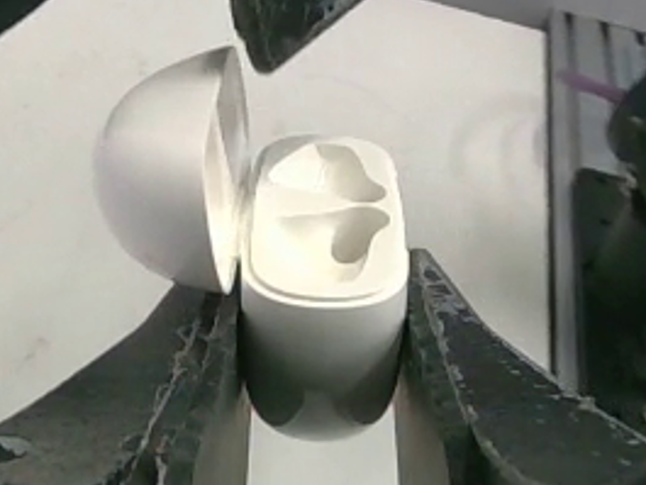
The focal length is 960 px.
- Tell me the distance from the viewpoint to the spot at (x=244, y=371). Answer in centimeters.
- 12.4 centimeters
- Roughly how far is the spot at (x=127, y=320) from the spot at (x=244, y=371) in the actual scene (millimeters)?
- 339 millimeters
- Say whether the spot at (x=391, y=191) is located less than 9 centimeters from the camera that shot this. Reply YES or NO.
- NO
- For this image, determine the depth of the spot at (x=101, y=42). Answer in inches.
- 23.7 inches
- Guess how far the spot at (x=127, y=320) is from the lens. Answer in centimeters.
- 45.2 centimeters
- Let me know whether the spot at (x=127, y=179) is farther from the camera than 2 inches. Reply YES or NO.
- YES
